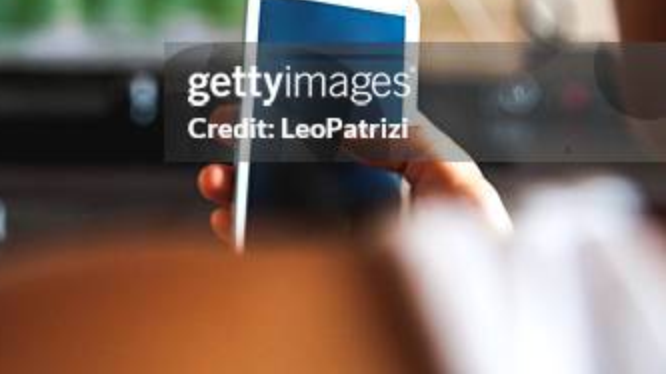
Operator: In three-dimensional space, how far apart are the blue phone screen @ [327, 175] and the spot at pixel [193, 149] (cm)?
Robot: 5.0 centimeters
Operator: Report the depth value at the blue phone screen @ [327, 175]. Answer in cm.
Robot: 76.8 centimeters
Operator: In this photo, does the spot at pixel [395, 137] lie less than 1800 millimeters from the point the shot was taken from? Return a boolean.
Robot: true
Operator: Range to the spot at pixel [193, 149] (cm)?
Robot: 76.0 centimeters
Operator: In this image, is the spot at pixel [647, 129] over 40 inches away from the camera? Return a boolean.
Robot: false
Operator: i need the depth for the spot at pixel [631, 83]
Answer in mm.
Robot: 780 millimeters
